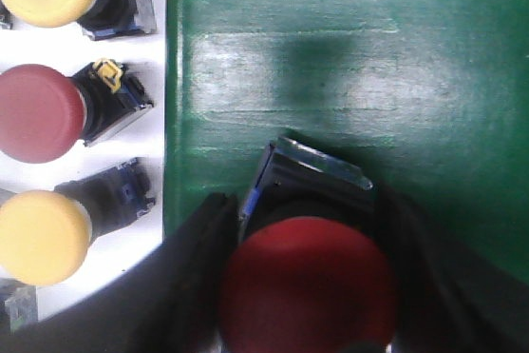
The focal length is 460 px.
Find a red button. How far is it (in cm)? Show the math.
Location: (41, 102)
Opposite edges: (42, 66), (42, 162)
Size in the image = 162 - 66 = 96 px
Physical size: about 3.6 cm
Distance = focal length * physical size / size in the image = 460 * 3.6 / 96 = 17.2 cm
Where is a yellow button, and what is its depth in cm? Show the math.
Location: (45, 237)
Opposite edges: (45, 191), (45, 284)
Size in the image = 284 - 191 = 93 px
Physical size: about 3.7 cm
Distance = focal length * physical size / size in the image = 460 * 3.7 / 93 = 18.3 cm
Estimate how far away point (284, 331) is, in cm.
9.2
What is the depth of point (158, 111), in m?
0.253
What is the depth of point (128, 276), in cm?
8.0
